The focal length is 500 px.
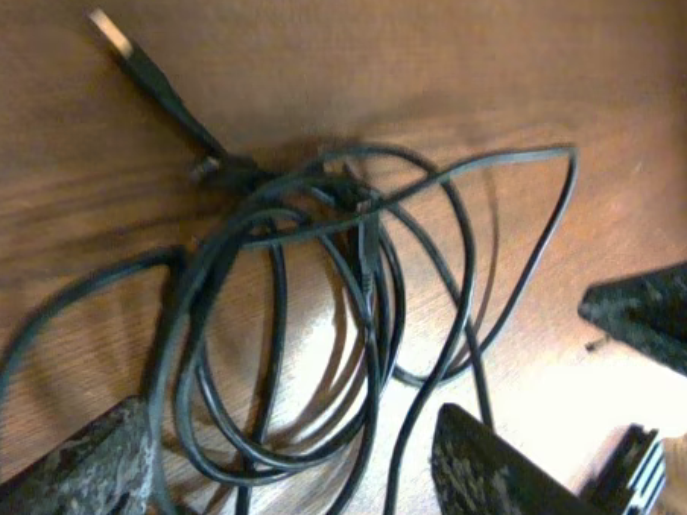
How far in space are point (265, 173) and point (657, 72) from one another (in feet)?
1.875

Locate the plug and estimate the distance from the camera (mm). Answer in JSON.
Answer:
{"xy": [113, 34], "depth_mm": 165}

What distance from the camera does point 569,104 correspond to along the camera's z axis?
1.391 ft

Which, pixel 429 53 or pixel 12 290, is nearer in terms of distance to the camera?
pixel 12 290

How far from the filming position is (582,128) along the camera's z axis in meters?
0.443

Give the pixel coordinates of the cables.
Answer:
(184,342)

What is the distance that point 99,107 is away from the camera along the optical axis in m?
0.165

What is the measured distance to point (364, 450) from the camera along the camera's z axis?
0.249 meters

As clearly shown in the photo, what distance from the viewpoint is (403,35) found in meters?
0.277

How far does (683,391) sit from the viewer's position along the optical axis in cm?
64.5

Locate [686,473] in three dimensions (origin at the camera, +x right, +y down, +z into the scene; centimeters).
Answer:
(34.9, 22.1, 53.3)

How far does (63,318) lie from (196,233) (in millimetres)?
57

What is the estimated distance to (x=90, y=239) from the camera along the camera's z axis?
0.163 m

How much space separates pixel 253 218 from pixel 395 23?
0.501ft

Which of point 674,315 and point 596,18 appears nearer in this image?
point 674,315

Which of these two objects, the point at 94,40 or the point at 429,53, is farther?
the point at 429,53

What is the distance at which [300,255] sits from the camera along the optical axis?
8.92 inches

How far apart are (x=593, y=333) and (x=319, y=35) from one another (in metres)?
0.365

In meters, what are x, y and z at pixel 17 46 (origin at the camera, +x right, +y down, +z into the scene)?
(-0.104, -0.067, 0.147)
